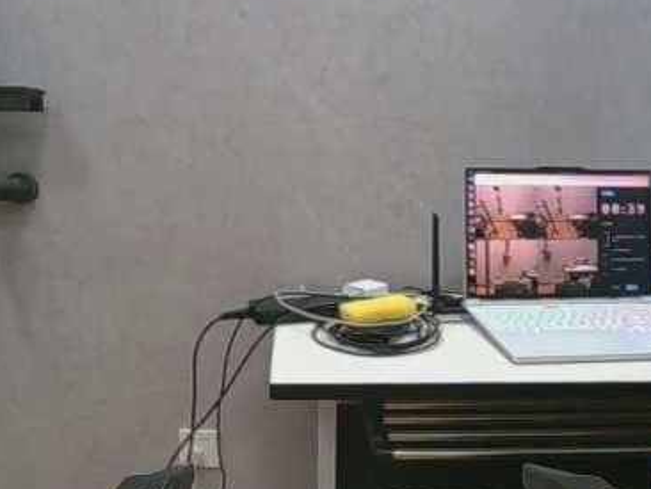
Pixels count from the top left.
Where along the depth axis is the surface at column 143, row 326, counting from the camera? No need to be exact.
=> Maybe 1.4 m.
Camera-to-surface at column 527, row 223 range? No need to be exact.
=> That's 1.2 m.
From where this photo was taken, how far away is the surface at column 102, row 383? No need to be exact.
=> Close to 1.4 m.
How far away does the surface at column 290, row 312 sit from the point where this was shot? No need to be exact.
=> 1.1 m.
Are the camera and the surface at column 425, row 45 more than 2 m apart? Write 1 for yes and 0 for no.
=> 0
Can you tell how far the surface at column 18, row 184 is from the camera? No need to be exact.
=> That's 1.3 m.
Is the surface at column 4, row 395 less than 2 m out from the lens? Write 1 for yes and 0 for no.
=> 1
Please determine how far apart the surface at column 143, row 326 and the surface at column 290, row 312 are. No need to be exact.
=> Around 0.4 m.
